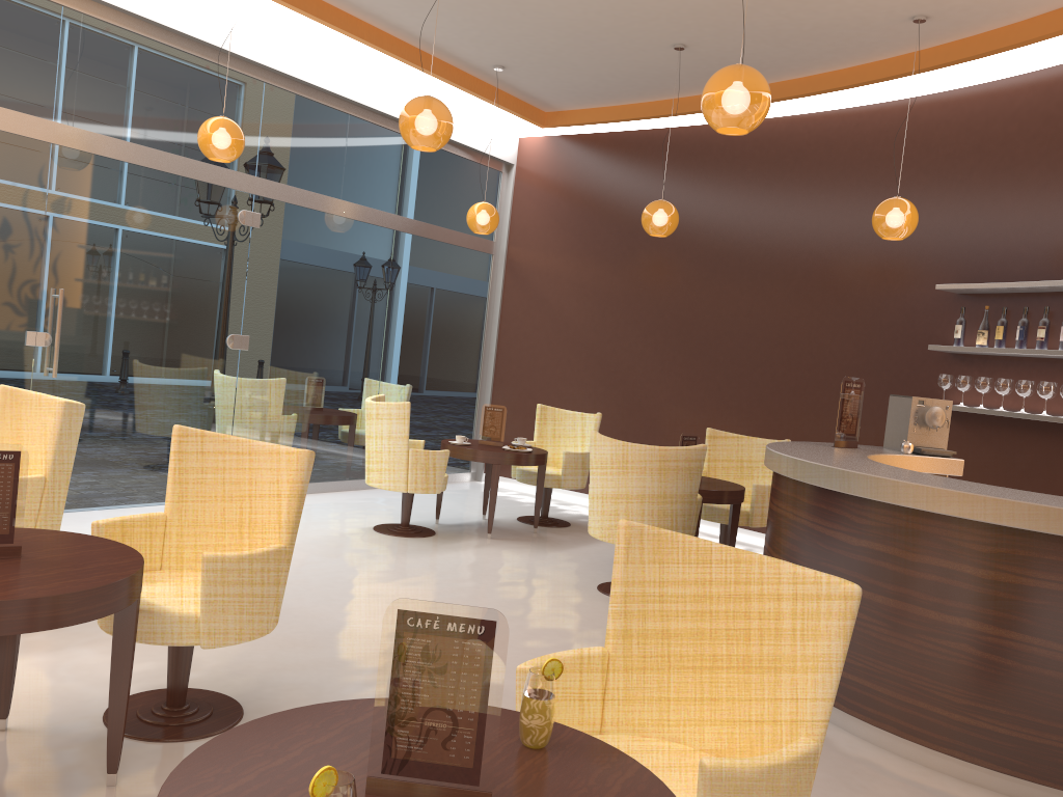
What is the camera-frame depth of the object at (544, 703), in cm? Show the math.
Edges: (551, 658), (533, 749)
Real size across the view: about 18.0 cm
Apparent size = sqrt((551 - 533)^2 + (749 - 658)^2) = 93 px
Focal length: about 920 px
Depth = focal length * real size / apparent size = 920 * 18.0 / 93 = 178.1 cm
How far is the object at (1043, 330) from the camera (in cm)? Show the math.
Edges: (1046, 306), (1043, 349)
Real size across the view: about 28.5 cm
Apparent size = sqrt((1046 - 1043)^2 + (349 - 306)^2) = 43 px
Depth = focal length * real size / apparent size = 920 * 28.5 / 43 = 609.8 cm
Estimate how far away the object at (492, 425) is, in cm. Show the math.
Edges: (495, 405), (492, 442)
Real size across the view: about 30.7 cm
Apparent size = sqrt((495 - 492)^2 + (442 - 405)^2) = 37 px
Depth = focal length * real size / apparent size = 920 * 30.7 / 37 = 763.4 cm
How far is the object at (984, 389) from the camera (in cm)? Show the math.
Edges: (983, 375), (983, 407)
Real size across the view: about 21.9 cm
Apparent size = 407 - 375 = 32 px
Depth = focal length * real size / apparent size = 920 * 21.9 / 32 = 629.6 cm
